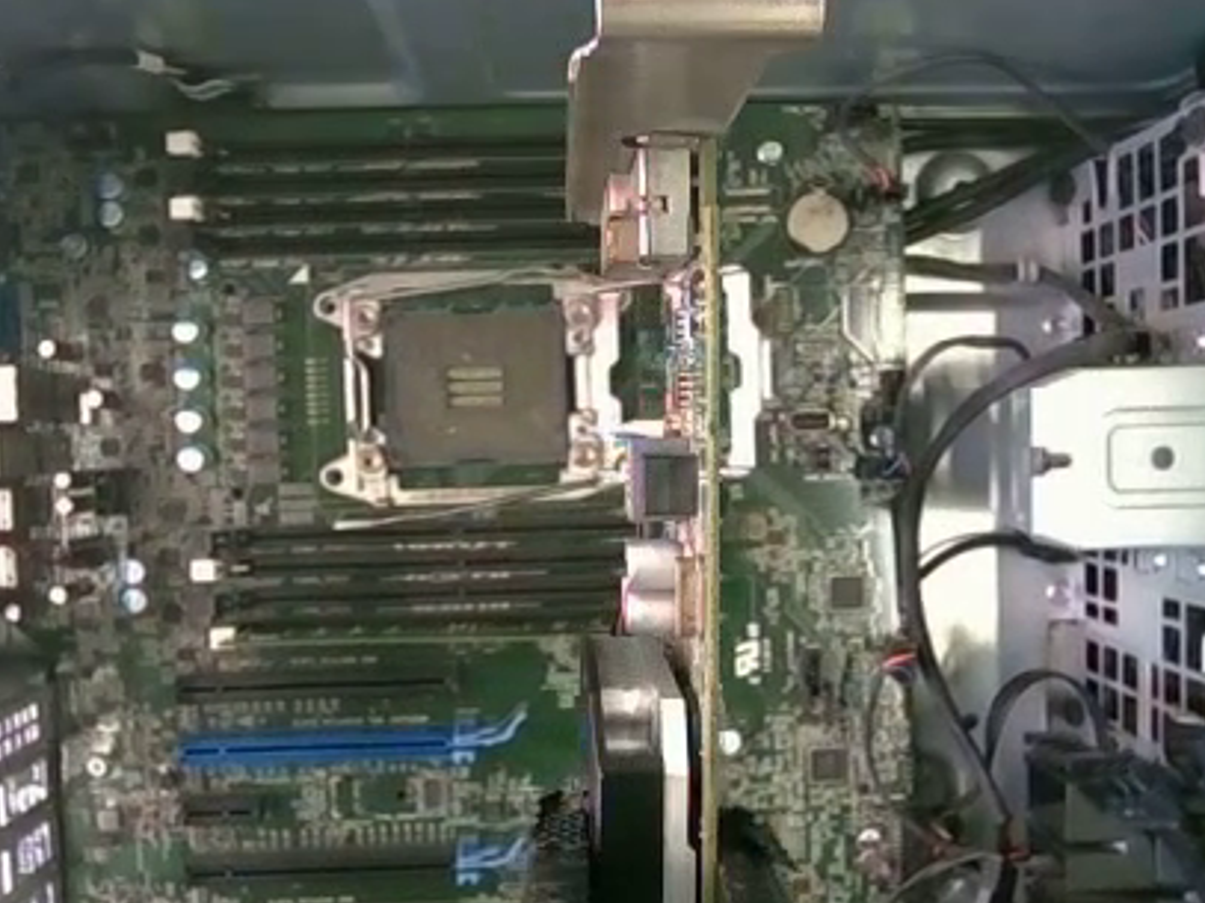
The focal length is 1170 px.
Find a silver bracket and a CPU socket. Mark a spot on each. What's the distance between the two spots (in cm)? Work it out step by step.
Silver bracket: pixel (1153, 454), depth ≈ 31.2 cm
CPU socket: pixel (475, 401), depth ≈ 38.2 cm
Difference in the image plane ≈ 19.0 cm
Depth difference = 38.2 - 31.2 = 7.0 cm
Straight-line distance = sqrt(difference in the image plane^2 + depth difference^2) = sqrt(19.0^2 + 7.0^2) = 20.2 cm
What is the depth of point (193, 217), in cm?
36.2
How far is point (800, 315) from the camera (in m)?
0.387
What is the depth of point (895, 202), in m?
0.386
